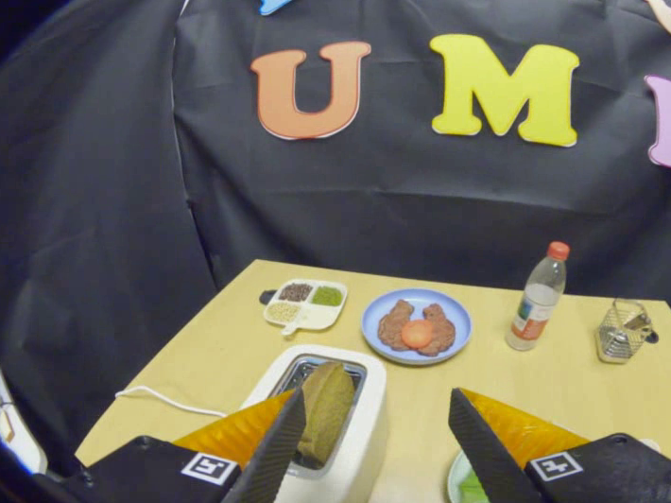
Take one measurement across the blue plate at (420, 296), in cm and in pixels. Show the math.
Actual span ~ 20.7 cm
Edge pixels: (362, 327), (472, 327)
Span in pixels = 472 - 362 = 110 px
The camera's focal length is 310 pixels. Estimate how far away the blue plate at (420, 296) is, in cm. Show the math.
Distance from the camera = focal length * actual span / span in pixels = 310 * 20.7 / 110 = 58.3 cm
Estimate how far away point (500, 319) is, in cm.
59.0
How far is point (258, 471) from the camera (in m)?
0.071
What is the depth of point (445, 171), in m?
0.694
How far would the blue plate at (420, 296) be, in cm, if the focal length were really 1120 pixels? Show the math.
Distance from the camera = focal length * actual span / span in pixels = 1120 * 20.7 / 110 = 210.8 cm
